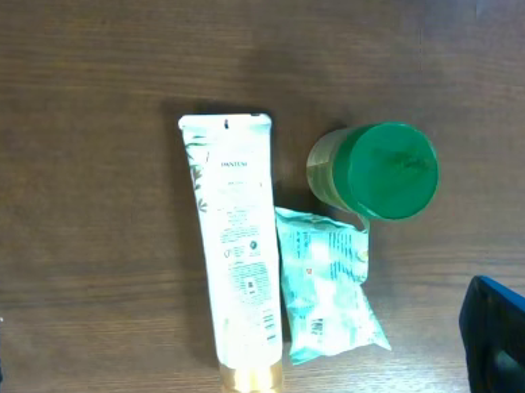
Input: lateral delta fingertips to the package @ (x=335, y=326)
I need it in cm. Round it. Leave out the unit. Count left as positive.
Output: -9
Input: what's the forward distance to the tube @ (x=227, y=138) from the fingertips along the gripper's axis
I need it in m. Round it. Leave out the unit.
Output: 0.24
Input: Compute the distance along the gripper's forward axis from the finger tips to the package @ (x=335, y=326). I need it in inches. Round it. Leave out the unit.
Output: 7
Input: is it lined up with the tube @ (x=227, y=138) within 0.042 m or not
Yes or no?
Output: no
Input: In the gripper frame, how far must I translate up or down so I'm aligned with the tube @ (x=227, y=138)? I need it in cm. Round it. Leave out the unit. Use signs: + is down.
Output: 6
